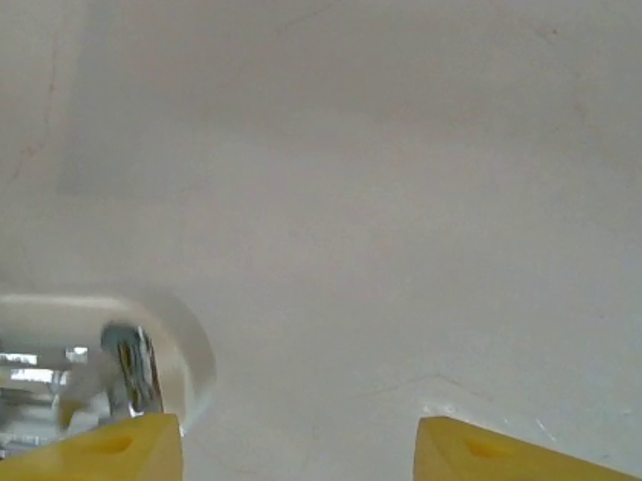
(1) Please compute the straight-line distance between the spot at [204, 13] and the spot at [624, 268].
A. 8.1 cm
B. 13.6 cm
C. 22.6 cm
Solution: C.
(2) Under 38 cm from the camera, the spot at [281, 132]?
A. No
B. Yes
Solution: B.
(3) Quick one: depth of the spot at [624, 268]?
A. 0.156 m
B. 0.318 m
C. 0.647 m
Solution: A.
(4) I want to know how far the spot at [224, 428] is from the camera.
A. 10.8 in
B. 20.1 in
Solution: A.
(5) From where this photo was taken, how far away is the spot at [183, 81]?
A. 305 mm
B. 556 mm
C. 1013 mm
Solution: A.
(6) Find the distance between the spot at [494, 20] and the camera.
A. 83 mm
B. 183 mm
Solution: B.
